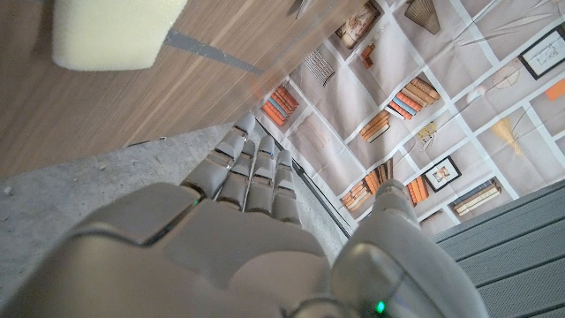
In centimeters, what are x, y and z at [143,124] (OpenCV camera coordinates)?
(-23.1, -6.3, 31.8)

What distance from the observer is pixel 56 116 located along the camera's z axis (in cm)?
19.3

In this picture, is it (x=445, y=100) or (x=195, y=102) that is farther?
(x=445, y=100)

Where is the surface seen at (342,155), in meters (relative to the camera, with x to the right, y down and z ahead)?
(0.236, -0.042, 0.827)

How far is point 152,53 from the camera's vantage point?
17.9 centimetres

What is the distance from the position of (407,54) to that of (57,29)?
823 mm

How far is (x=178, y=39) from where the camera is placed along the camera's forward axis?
21.7 cm

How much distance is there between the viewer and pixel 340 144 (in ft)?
2.675

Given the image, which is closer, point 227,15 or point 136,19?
point 136,19

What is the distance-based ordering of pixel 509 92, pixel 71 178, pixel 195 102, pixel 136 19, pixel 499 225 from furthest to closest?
pixel 499 225 > pixel 509 92 > pixel 195 102 > pixel 71 178 > pixel 136 19

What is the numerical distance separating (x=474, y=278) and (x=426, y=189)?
94.0cm

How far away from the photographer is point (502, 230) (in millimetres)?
1329

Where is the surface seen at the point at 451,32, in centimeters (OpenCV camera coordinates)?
(52.5, -39.2, 62.2)

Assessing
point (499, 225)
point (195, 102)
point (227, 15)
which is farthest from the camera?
point (499, 225)

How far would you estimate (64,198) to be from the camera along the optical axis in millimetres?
245

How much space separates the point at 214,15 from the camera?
0.733ft

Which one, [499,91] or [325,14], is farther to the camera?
[499,91]

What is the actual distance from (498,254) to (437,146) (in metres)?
1.097

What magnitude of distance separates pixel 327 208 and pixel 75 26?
2.957ft

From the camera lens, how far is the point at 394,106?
2.359 feet

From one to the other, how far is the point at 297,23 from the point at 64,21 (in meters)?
0.379

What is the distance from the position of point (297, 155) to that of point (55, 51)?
0.764 m

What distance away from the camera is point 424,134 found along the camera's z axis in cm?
73.2
